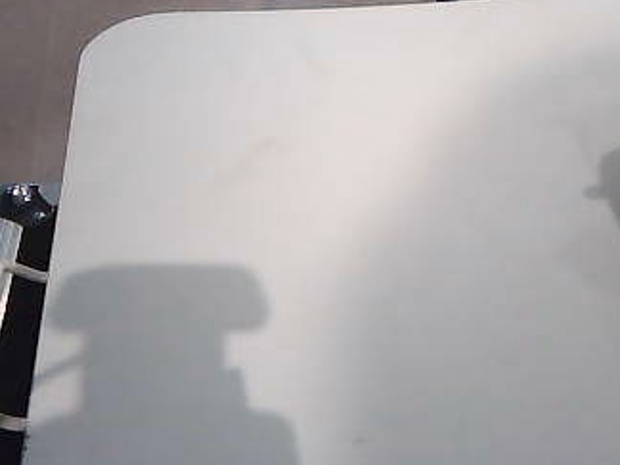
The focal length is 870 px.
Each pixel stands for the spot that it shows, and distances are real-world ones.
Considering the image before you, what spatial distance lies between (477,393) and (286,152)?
0.578ft

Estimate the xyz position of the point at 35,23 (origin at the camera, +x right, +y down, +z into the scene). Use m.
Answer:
(-0.579, -0.443, 1.887)

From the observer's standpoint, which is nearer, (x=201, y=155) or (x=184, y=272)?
(x=184, y=272)

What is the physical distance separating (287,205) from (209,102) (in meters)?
0.099

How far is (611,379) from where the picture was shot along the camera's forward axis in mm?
346

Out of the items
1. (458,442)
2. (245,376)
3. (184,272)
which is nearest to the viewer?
(458,442)

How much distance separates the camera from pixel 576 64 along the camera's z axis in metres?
0.489

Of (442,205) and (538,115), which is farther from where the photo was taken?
(538,115)

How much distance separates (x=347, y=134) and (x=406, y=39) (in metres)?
0.094

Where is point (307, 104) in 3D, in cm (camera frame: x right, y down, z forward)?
(-0.2, -7.2, 48.8)

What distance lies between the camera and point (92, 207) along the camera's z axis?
0.447 metres

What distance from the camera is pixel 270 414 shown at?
353 millimetres

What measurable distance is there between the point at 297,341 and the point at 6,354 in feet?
0.549

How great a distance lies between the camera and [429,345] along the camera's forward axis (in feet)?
1.204

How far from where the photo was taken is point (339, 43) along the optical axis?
52.8 cm

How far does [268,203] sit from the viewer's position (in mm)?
437

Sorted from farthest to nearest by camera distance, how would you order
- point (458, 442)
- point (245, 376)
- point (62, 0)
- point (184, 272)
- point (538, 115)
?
point (62, 0)
point (538, 115)
point (184, 272)
point (245, 376)
point (458, 442)

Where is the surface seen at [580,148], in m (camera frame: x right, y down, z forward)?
(0.141, -0.044, 0.440)

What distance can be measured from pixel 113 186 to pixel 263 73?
116 millimetres

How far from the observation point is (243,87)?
506 millimetres

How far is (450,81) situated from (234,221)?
15.5 centimetres

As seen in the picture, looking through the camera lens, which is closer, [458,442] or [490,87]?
[458,442]

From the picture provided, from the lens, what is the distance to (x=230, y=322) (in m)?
0.387
